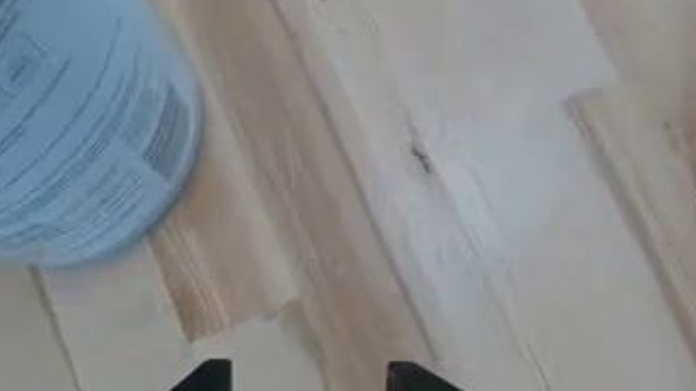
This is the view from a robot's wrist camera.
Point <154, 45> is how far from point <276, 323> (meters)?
0.105
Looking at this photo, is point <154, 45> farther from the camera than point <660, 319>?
nope
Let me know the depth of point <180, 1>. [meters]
0.269
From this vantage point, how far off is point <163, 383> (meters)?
0.240
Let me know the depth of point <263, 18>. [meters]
0.267
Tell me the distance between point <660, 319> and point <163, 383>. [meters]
0.172
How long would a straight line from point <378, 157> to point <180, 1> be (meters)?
0.098
